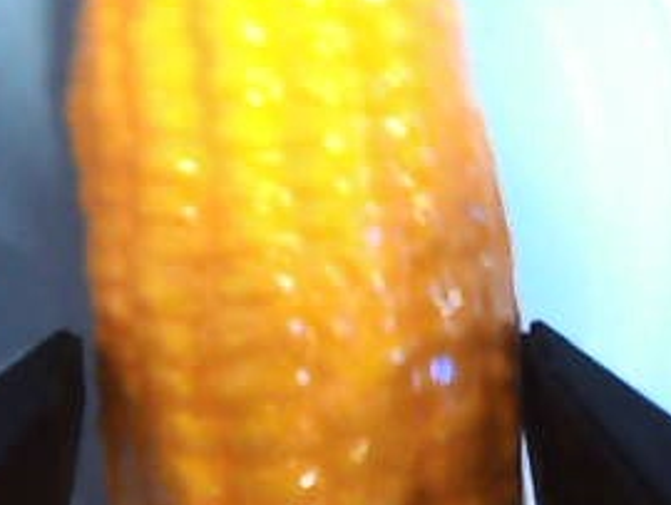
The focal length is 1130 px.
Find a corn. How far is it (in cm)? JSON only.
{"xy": [299, 254], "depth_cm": 10.5}
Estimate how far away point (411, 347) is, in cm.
10.7
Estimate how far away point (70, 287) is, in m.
0.149
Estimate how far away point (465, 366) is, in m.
0.112
